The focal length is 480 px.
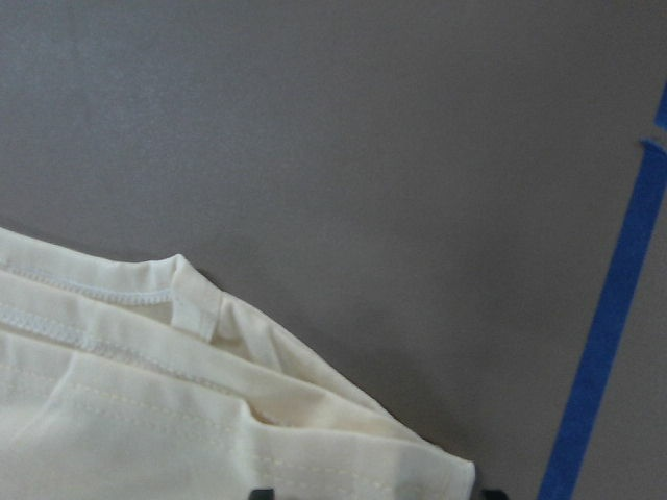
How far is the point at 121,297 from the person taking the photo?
18.4 cm

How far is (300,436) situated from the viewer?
16.7 centimetres

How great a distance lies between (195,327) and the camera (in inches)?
7.04

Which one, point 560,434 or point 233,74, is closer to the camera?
point 560,434

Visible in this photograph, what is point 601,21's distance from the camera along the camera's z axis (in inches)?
7.06

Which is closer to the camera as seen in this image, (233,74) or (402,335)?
(402,335)

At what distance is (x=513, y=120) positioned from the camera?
0.18 m

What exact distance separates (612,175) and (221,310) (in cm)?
15.0

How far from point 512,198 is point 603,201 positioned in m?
0.03

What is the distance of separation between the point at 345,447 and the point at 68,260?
128mm

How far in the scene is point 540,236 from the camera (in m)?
0.17

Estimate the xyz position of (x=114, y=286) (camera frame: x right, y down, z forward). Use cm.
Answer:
(-8.5, 1.5, 18.5)

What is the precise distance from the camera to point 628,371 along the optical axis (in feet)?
0.53

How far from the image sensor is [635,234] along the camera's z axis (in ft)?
0.55

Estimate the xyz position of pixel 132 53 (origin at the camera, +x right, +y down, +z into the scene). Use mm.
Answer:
(-85, -82, 202)

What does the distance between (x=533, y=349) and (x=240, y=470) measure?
0.11 m

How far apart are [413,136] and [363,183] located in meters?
0.03

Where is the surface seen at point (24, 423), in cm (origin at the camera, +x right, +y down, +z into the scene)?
(-11.7, 6.6, 18.0)

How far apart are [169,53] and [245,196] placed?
71mm

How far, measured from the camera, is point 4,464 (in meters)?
0.18
